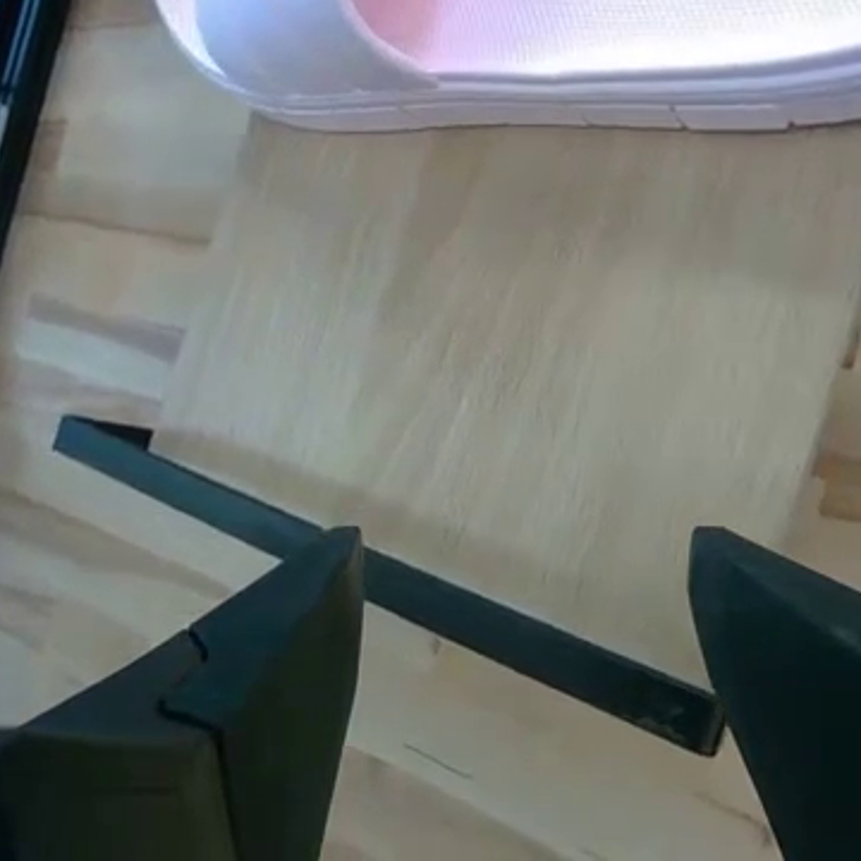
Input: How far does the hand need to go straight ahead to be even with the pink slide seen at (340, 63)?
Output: ~12.2 centimetres.
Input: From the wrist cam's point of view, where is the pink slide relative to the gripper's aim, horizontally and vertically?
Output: 4.5 centimetres left and 7.3 centimetres up.
